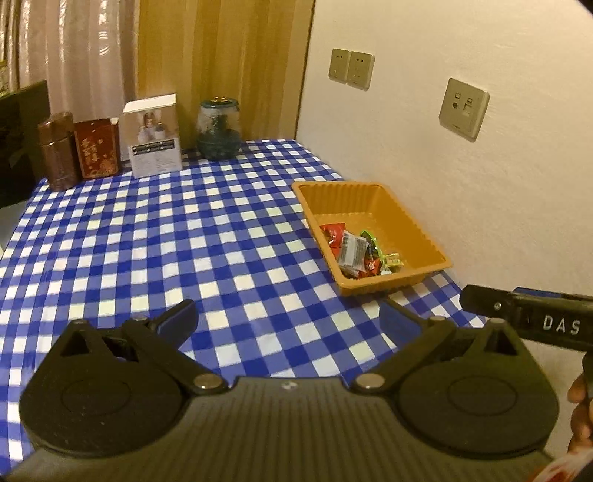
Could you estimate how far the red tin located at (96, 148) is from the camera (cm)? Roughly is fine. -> 55cm
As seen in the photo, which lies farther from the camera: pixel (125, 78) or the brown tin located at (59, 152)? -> Pixel (125, 78)
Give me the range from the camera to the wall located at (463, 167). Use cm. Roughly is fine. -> 40cm
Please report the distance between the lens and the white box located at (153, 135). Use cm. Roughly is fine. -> 58cm
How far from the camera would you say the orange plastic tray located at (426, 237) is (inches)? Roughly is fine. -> 18in
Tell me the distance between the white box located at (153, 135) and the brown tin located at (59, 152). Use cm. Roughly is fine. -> 27cm
